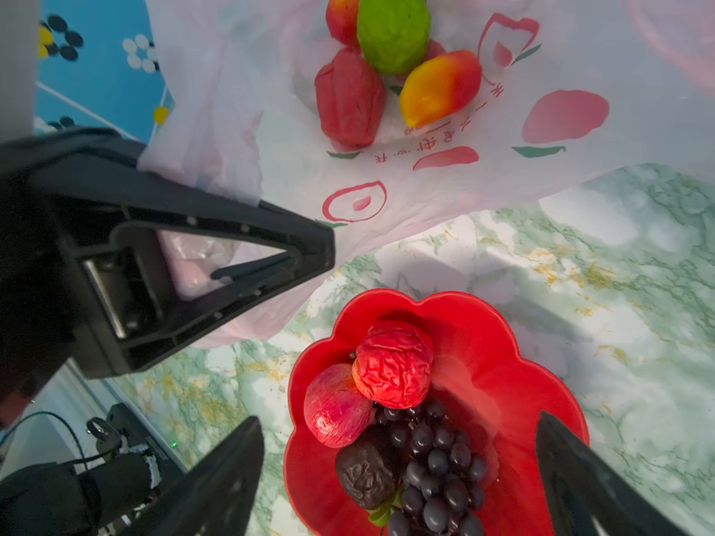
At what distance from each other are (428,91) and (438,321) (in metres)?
0.196

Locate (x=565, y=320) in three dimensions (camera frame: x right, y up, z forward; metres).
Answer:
(0.178, -0.042, 0.235)

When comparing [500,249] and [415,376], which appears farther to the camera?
[500,249]

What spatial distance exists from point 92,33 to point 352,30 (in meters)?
0.381

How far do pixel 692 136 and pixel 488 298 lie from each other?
0.659 feet

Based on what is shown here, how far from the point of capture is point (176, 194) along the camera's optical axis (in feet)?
0.345

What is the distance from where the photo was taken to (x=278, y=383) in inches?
14.42

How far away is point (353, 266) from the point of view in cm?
33.0

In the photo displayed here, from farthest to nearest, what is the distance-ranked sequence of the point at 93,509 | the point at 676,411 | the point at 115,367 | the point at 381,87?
the point at 93,509, the point at 381,87, the point at 676,411, the point at 115,367

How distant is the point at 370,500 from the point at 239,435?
0.708 ft

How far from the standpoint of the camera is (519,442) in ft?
0.777

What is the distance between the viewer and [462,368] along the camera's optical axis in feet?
0.885

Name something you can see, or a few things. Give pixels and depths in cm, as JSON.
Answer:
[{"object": "red fruit", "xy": [350, 99], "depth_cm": 29.9}, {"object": "mango", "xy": [439, 88], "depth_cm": 26.0}, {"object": "green fruit", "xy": [393, 35], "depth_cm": 27.0}]

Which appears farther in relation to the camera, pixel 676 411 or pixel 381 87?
pixel 381 87

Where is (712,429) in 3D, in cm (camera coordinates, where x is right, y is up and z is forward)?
(26.1, -11.2, 18.7)

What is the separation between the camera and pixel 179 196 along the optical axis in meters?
0.105

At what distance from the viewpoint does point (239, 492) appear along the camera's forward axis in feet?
0.285

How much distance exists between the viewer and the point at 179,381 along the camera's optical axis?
1.438ft
